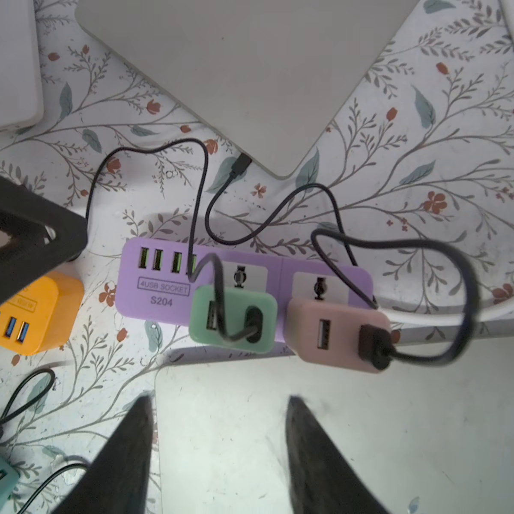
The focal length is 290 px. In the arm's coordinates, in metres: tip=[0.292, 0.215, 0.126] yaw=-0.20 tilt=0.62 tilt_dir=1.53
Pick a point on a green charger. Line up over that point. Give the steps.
Green charger: at (252, 306)
Where the gripper would land: (236, 355)
Gap right in the image ~ 0.012 m
Gap up in the image ~ 0.033 m
Image right, in the arm's axes = (cos(yaw), sin(yaw)) = (cos(-0.20), sin(-0.20)) = (0.980, -0.199)
Image up, in the arm's axes = (-sin(yaw), cos(yaw)) = (0.199, 0.980)
Move = gap right * image right + gap up * image up = 0.012 * (0.980, -0.199) + 0.033 * (0.199, 0.980) = (0.018, 0.030) m
New position = tip + move = (0.292, 0.215) + (0.018, 0.030) = (0.310, 0.245) m
Length of the move = sqrt(0.018**2 + 0.030**2) = 0.035 m
Already lined up (within 0.02 m)? 0.035 >= 0.02, so no
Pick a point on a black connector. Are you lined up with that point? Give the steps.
Black connector: at (375, 348)
Where the gripper would land: (236, 355)
Gap right in the image ~ 0.060 m
Gap up in the image ~ 0.018 m
Image right, in the arm's axes = (cos(yaw), sin(yaw)) = (cos(-0.20), sin(-0.20)) = (0.980, -0.199)
Image up, in the arm's axes = (-sin(yaw), cos(yaw)) = (0.199, 0.980)
Move = gap right * image right + gap up * image up = 0.060 * (0.980, -0.199) + 0.018 * (0.199, 0.980) = (0.062, 0.006) m
New position = tip + move = (0.292, 0.215) + (0.062, 0.006) = (0.354, 0.221) m
Length of the move = sqrt(0.062**2 + 0.006**2) = 0.062 m
Lined up (within 0.02 m)? 0.062 >= 0.02, so no
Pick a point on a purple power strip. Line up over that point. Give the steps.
Purple power strip: at (155, 293)
Where the gripper would land: (236, 355)
Gap right in the image ~ -0.050 m
Gap up in the image ~ 0.039 m
Image right, in the arm's axes = (cos(yaw), sin(yaw)) = (cos(-0.20), sin(-0.20)) = (0.980, -0.199)
Image up, in the arm's axes = (-sin(yaw), cos(yaw)) = (0.199, 0.980)
Move = gap right * image right + gap up * image up = -0.050 * (0.980, -0.199) + 0.039 * (0.199, 0.980) = (-0.041, 0.048) m
New position = tip + move = (0.292, 0.215) + (-0.041, 0.048) = (0.251, 0.263) m
Length of the move = sqrt((-0.041)**2 + 0.048**2) = 0.063 m
Already lined up (within 0.02 m)? 0.063 >= 0.02, so no
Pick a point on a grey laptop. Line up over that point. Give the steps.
Grey laptop: at (264, 65)
Where the gripper would land: (236, 355)
Gap right in the image ~ 0.021 m
Gap up in the image ~ 0.196 m
Image right, in the arm's axes = (cos(yaw), sin(yaw)) = (cos(-0.20), sin(-0.20)) = (0.980, -0.199)
Image up, in the arm's axes = (-sin(yaw), cos(yaw)) = (0.199, 0.980)
Move = gap right * image right + gap up * image up = 0.021 * (0.980, -0.199) + 0.196 * (0.199, 0.980) = (0.060, 0.188) m
New position = tip + move = (0.292, 0.215) + (0.060, 0.188) = (0.352, 0.403) m
Length of the move = sqrt(0.060**2 + 0.188**2) = 0.197 m
Already lined up (within 0.02 m)? 0.197 >= 0.02, so no
